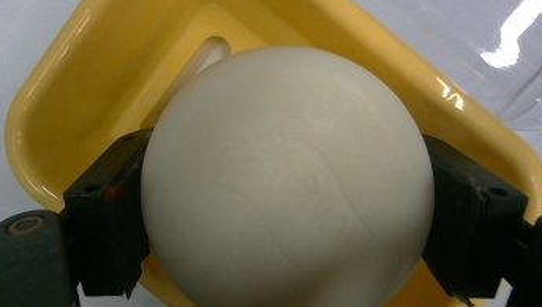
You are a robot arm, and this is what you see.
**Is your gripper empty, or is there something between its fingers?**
Something between its fingers

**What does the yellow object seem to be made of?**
It seems to be made of smooth, glossy plastic.

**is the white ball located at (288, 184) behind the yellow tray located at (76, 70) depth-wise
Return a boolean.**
False

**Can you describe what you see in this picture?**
A large, round, off-white object sits between your black gripper fingers above a yellow tray, with some clear plastic at the upper right.

